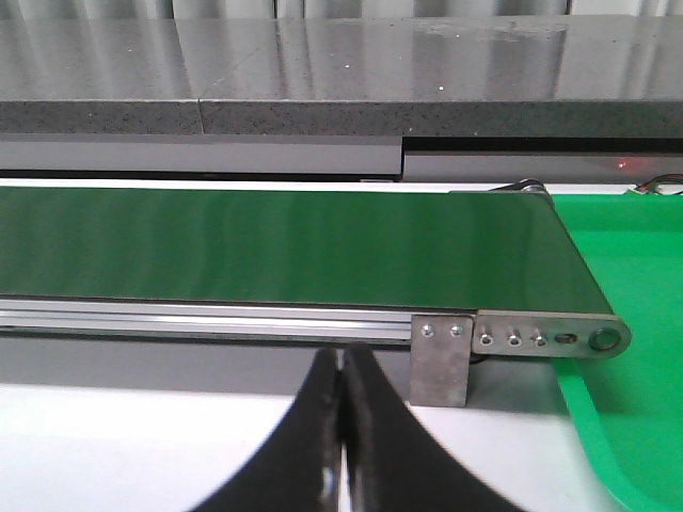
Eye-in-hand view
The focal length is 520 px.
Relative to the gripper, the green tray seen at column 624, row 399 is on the right.
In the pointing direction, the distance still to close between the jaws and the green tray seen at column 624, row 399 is 17.0 centimetres.
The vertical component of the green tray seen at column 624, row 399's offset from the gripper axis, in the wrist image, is 12.9 centimetres down.
